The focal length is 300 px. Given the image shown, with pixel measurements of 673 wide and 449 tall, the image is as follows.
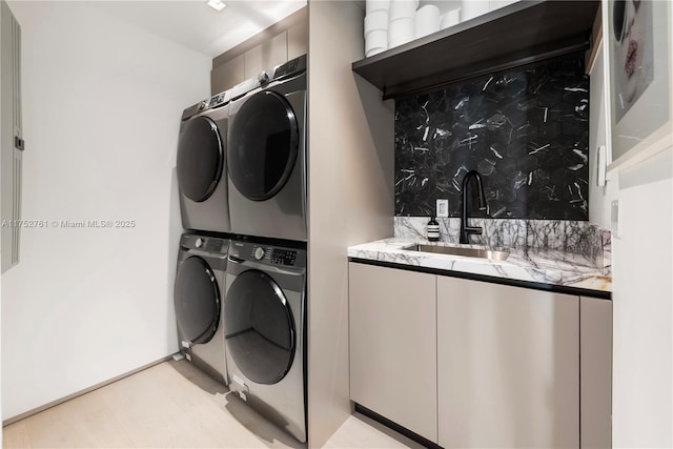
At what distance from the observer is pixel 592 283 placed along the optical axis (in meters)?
1.02

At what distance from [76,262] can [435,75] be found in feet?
8.33

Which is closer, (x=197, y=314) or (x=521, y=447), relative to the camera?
(x=521, y=447)

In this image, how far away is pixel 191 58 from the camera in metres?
2.42

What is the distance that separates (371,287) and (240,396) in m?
1.09

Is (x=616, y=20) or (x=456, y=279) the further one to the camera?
(x=456, y=279)

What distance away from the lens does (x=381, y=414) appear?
1592 mm

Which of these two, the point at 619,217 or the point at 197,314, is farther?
the point at 197,314

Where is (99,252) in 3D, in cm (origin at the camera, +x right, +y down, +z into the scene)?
(-158, 19, 200)

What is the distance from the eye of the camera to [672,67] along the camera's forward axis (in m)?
0.44

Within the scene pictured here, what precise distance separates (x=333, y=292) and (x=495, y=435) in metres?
0.92

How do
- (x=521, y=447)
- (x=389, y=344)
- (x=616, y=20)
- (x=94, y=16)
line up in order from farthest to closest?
(x=94, y=16)
(x=389, y=344)
(x=521, y=447)
(x=616, y=20)

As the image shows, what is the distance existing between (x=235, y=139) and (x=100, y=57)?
1176mm

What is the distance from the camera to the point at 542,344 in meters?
1.12

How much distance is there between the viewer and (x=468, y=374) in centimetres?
129

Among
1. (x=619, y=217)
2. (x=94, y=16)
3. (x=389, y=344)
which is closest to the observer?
(x=619, y=217)

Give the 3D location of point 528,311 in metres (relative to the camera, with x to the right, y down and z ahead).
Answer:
(0.74, 0.33, 1.15)

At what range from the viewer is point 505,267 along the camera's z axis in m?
1.19

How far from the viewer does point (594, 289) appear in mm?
1021

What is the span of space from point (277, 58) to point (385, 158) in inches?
38.1

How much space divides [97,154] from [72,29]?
29.4 inches

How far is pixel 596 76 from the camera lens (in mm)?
1295

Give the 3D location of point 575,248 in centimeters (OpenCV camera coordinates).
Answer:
(123, 12, 154)
